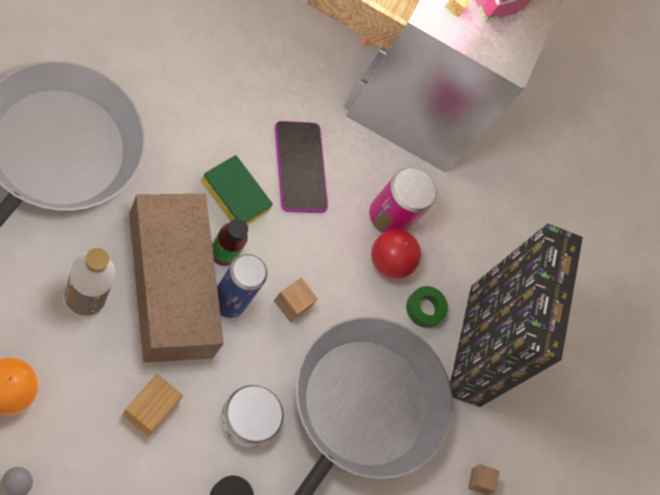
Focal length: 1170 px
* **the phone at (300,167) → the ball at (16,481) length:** 64 centimetres
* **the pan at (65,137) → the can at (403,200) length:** 51 centimetres
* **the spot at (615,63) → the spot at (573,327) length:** 53 centimetres
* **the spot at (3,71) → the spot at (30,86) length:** 5 centimetres
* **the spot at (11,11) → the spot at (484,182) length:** 80 centimetres
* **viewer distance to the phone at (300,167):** 183 centimetres
